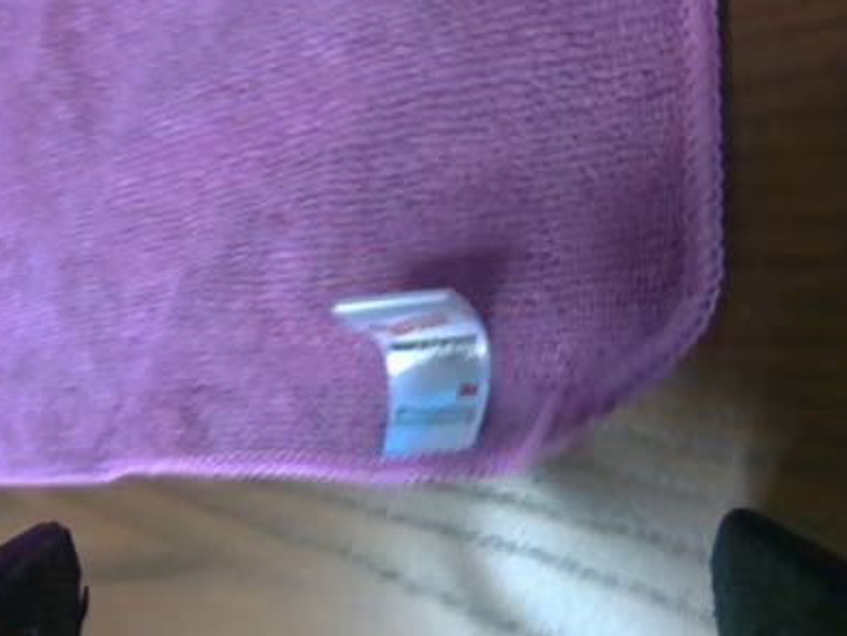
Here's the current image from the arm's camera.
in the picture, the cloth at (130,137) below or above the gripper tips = above
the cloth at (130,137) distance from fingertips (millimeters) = 119
